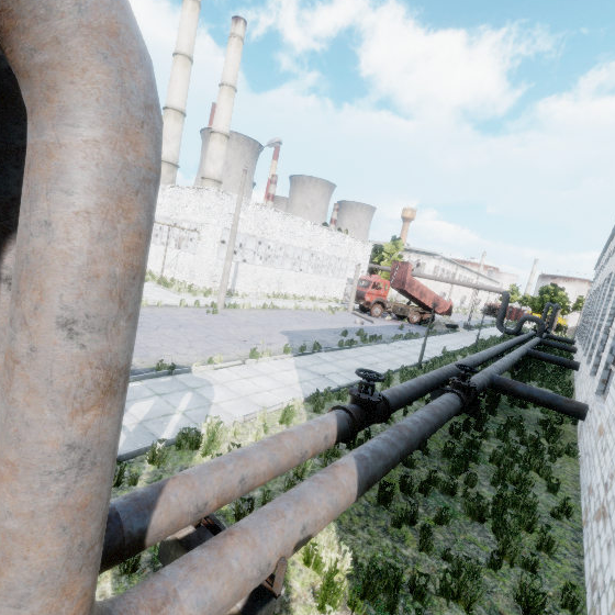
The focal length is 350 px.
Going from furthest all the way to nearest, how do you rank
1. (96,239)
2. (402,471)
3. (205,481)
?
(402,471) → (205,481) → (96,239)

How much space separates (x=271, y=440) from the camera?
539 centimetres

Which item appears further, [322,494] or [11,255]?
[322,494]

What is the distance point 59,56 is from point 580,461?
1364 centimetres

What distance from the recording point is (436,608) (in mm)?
4758

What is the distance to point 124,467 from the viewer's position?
550cm

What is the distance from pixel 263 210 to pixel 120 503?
28.5 meters

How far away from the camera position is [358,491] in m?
5.05

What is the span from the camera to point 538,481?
29.2ft

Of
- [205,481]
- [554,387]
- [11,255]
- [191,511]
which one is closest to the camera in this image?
[11,255]

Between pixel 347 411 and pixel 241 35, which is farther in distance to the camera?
pixel 241 35

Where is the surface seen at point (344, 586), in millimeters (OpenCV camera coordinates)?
(472, 3674, 4740)

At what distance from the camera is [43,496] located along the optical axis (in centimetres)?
167

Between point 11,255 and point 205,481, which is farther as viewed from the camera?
point 205,481

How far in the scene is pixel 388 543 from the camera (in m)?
5.70

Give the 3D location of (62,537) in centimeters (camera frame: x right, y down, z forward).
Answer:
(-125, 116, 176)

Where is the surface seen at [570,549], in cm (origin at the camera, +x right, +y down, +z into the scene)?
(470, 433, 661)

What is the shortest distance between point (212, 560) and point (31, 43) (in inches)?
150

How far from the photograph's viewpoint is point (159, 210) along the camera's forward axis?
99.2 ft

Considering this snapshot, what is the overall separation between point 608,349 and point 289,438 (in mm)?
11518

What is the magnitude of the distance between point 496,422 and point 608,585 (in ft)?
26.9

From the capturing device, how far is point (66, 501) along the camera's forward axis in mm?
1728

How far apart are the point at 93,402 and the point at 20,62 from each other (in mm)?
1508
